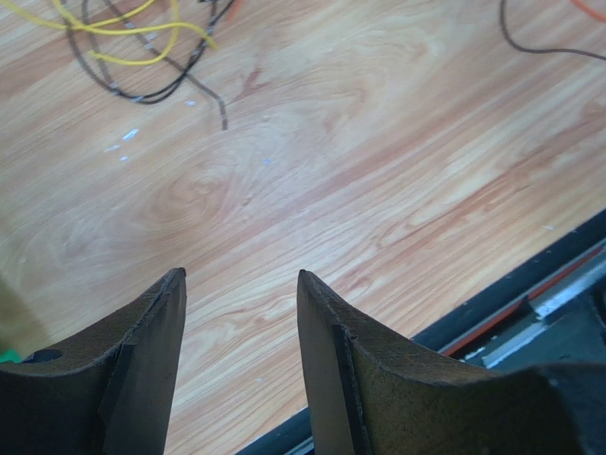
what's the side-to-side gap from the fingers to the small yellow-and-dark knot at (133, 32)
2.3 in left.
